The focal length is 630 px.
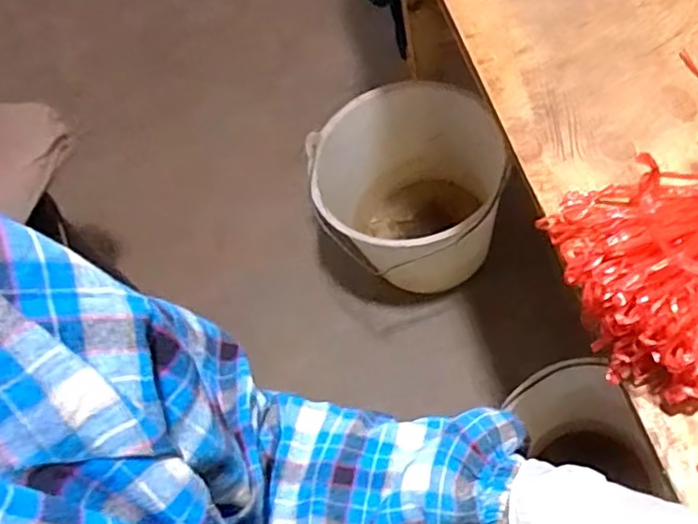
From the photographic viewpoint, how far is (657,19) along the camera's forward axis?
0.546 m

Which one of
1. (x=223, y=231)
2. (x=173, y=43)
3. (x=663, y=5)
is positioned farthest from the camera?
(x=173, y=43)

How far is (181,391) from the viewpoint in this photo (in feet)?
0.858

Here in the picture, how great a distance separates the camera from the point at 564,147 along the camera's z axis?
1.638 feet

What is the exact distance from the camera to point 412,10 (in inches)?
40.24

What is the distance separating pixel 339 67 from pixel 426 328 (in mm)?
704

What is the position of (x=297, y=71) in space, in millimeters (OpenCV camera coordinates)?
(-110, -454, 1596)

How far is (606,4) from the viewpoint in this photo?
1.858 ft

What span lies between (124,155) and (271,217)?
0.402 metres

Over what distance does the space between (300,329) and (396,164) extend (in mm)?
359

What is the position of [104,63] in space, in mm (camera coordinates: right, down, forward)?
(-580, -483, 1739)

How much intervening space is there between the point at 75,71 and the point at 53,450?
171.4cm

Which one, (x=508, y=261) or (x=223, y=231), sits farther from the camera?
(x=223, y=231)

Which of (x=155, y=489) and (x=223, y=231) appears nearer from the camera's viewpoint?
(x=155, y=489)

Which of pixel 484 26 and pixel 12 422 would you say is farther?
pixel 484 26

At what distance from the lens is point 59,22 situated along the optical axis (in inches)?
68.95

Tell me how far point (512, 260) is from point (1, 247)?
2.932ft

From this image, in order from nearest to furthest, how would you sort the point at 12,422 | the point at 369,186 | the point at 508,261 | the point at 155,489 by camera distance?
the point at 12,422 → the point at 155,489 → the point at 508,261 → the point at 369,186

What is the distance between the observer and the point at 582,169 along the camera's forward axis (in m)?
0.485

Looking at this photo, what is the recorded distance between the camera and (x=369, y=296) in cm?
114.2

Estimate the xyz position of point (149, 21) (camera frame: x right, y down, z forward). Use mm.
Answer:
(-465, -582, 1703)

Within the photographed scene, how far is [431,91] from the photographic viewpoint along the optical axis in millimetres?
1037

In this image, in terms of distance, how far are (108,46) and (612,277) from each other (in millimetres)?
1631
